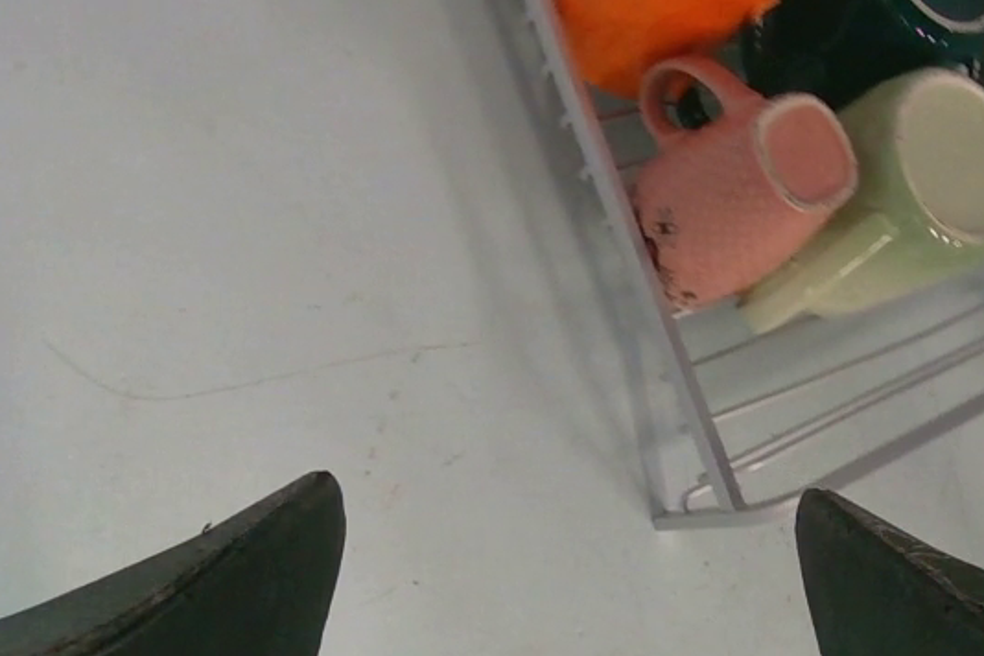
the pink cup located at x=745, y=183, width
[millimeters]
84 mm
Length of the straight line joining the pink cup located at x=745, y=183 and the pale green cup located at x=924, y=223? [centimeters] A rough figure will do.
8 cm
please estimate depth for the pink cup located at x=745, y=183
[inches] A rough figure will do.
11 in
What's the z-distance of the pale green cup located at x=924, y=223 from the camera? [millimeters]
301 mm
